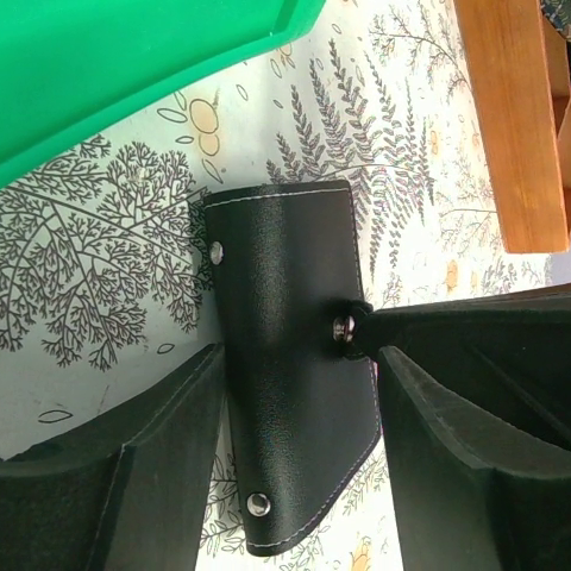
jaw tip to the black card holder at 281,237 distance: 1.4 inches.
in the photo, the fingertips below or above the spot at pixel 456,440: Above.
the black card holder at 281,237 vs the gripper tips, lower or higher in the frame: Higher.
